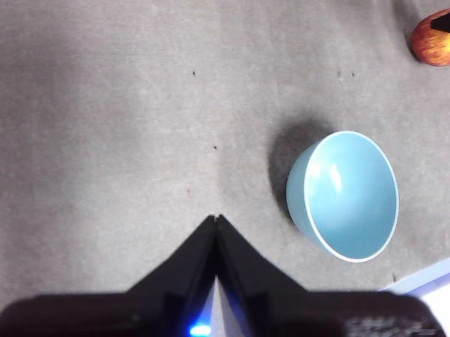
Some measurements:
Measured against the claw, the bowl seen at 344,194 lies right.
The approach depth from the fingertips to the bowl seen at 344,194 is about 0.234 m.
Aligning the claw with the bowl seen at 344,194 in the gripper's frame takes 0.141 m right and 0.100 m down.
